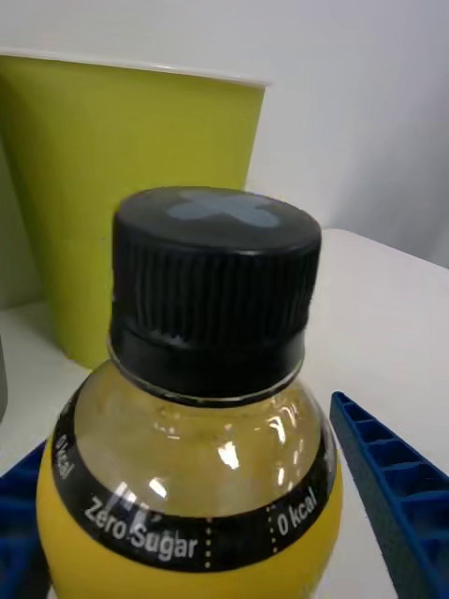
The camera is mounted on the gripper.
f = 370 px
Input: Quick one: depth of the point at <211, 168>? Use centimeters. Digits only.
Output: 24.0
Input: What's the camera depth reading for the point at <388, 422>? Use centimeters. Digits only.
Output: 29.5
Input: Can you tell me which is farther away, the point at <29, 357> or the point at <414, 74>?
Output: point at <414, 74>
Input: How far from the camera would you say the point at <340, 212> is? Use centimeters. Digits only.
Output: 70.7
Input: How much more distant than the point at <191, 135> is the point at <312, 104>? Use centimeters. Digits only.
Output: 32.1
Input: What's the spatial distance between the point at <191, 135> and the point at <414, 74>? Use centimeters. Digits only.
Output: 61.7
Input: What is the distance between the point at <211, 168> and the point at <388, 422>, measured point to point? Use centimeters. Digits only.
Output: 23.9
